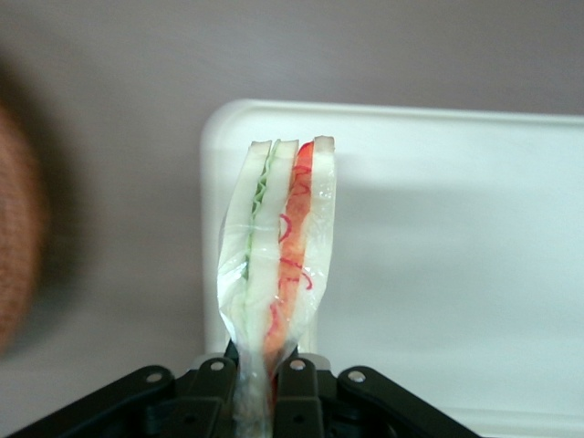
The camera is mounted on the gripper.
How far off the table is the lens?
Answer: The camera is at 26.1 centimeters.
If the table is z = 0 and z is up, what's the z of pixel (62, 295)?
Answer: Its height is 0.0 centimeters.
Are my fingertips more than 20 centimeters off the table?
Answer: No
